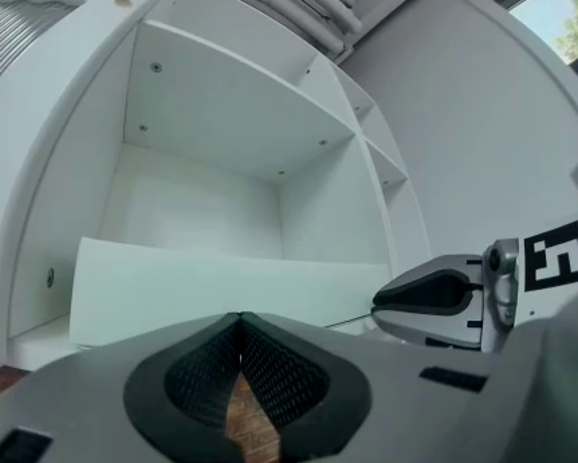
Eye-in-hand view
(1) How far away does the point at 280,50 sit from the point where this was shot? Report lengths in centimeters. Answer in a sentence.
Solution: The point at 280,50 has a depth from the camera of 44 centimetres.
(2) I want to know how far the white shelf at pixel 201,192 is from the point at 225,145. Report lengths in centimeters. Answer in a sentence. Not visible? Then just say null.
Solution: Measured in 3D, the distance from the white shelf at pixel 201,192 to the point at 225,145 is 11 centimetres.
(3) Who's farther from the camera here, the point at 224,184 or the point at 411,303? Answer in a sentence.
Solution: Given the point at 224,184 and the point at 411,303, the farther one from the lens is the point at 224,184.
